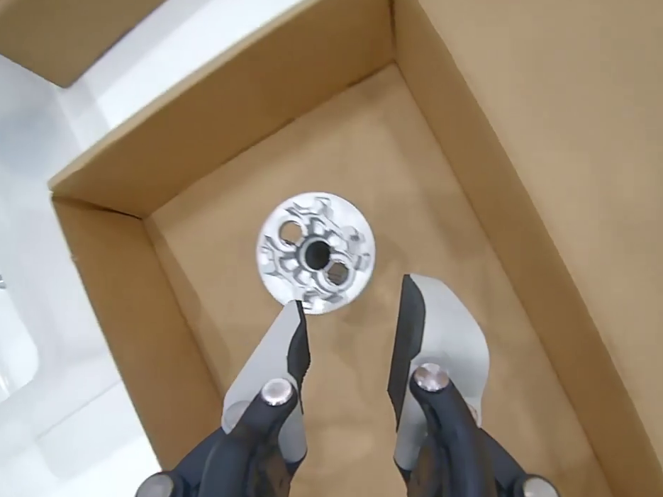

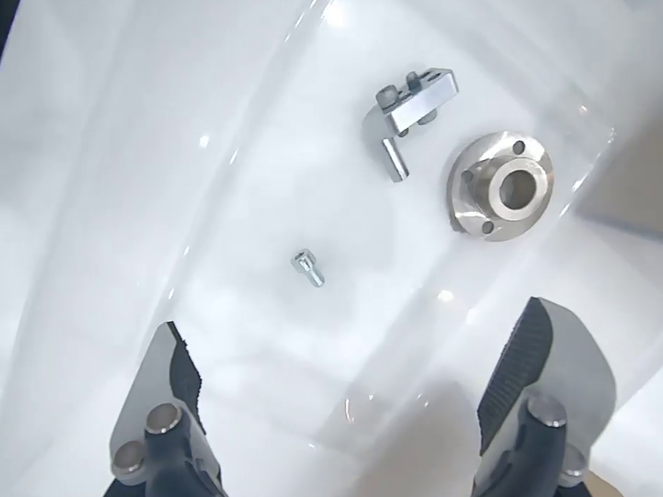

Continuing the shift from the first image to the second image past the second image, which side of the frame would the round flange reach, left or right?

right

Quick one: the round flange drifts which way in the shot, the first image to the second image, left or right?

right

